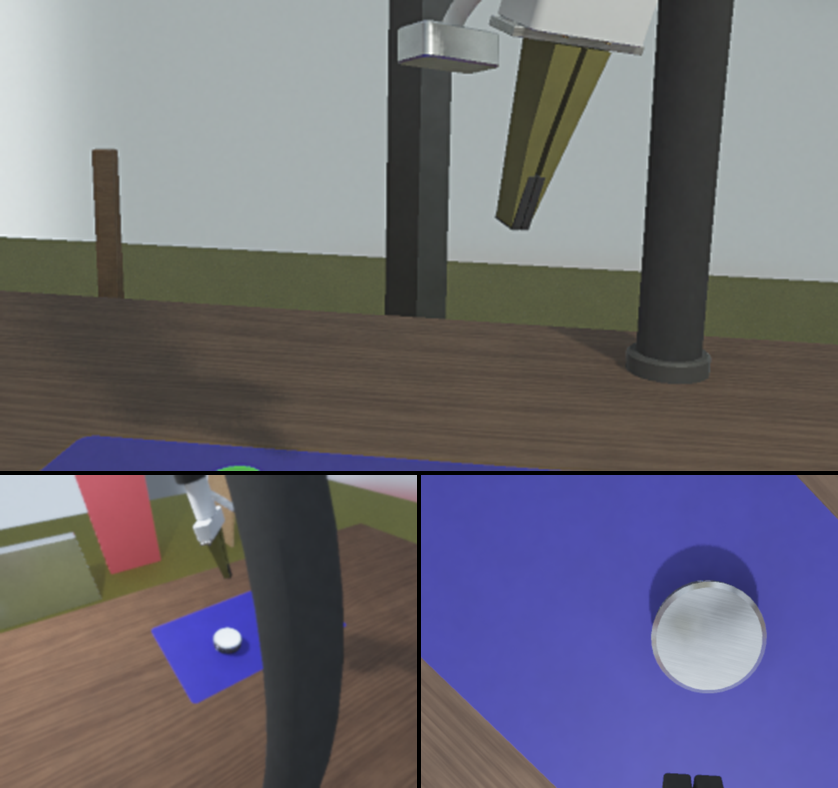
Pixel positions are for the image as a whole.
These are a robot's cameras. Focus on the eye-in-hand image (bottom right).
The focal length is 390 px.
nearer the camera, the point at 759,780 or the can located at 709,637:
The can located at 709,637.
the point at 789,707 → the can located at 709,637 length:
102 mm.
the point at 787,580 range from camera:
311 mm.
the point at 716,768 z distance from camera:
345 mm.
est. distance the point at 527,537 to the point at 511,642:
91 mm.
